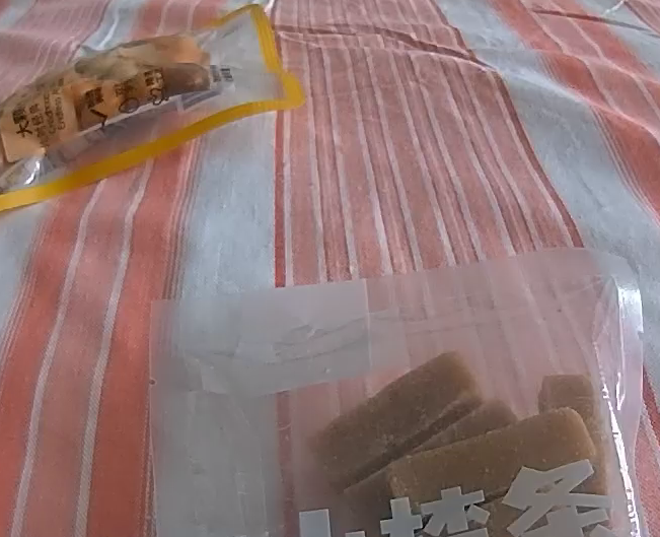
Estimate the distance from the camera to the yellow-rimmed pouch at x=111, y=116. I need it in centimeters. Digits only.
22.3
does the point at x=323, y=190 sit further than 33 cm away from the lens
no
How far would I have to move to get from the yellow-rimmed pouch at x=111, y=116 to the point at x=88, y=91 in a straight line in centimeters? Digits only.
1.5
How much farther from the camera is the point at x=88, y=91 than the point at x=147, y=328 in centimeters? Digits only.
6.0
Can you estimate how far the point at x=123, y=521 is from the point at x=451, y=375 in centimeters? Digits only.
7.8
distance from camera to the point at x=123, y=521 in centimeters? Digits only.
12.4
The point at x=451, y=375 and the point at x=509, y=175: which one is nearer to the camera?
point at x=451, y=375
